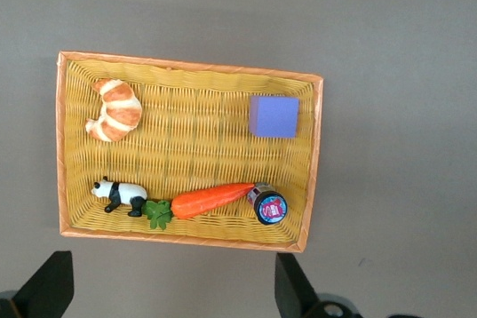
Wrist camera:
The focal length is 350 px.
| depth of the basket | 58.2 centimetres. |
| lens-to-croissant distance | 52.2 centimetres. |
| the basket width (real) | 27.9 centimetres. |
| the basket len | 39.7 centimetres. |
